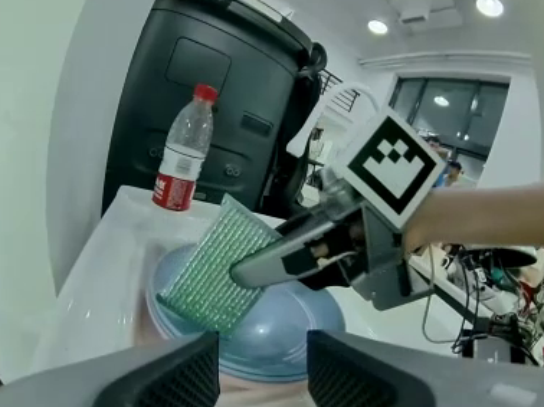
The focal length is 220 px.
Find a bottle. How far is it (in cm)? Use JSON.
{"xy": [190, 130], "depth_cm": 28.8}
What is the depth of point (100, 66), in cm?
19.4
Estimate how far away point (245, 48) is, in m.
0.516
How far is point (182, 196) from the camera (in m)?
0.324
